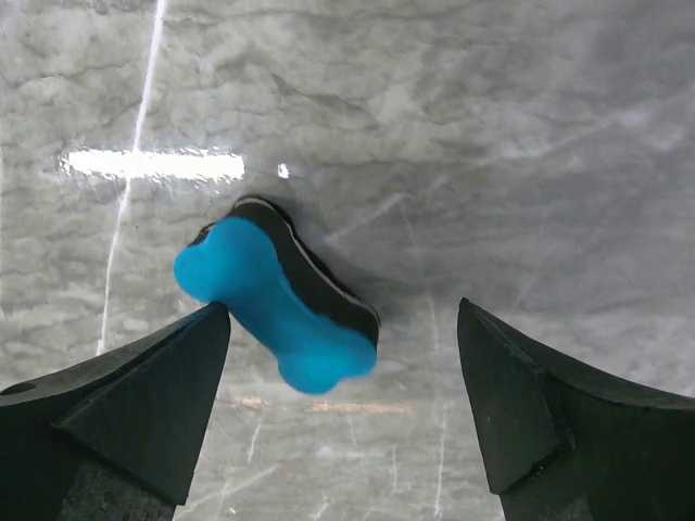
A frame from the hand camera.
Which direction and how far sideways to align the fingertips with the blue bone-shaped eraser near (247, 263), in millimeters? left: 28
